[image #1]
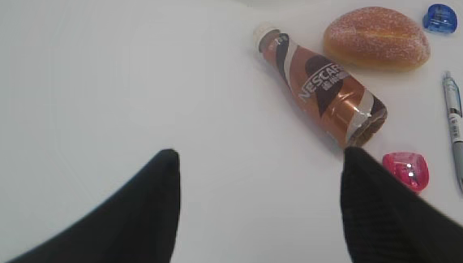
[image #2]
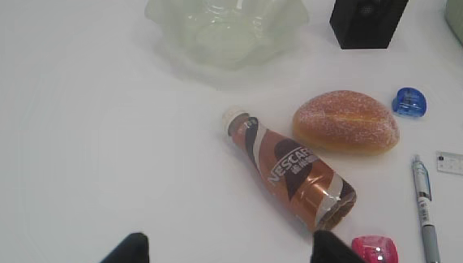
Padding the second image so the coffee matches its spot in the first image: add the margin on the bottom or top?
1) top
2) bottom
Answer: 2
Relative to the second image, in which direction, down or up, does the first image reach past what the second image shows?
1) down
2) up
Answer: 1
